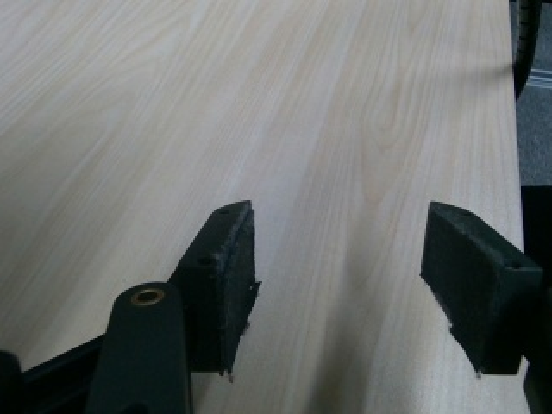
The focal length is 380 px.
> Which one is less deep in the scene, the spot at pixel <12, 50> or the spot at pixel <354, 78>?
the spot at pixel <354, 78>
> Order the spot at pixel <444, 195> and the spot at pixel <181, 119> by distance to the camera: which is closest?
Pretty sure it's the spot at pixel <444, 195>.
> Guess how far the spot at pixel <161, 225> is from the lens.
Depth: 18.5 centimeters.
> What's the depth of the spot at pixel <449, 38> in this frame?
Approximately 24.9 centimeters.
